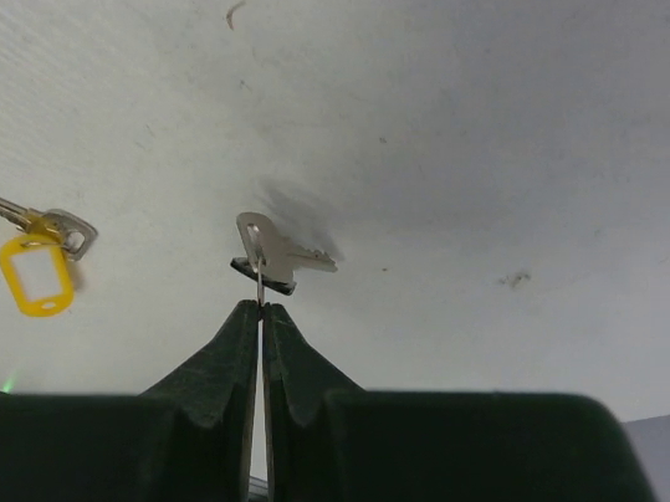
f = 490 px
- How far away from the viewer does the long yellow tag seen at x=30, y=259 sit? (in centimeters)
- 18.8 cm
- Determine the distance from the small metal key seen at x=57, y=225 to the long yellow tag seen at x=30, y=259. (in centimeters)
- 1.8 cm
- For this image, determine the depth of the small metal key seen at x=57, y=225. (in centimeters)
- 18.5 cm
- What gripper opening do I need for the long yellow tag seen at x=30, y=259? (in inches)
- 0.9 in
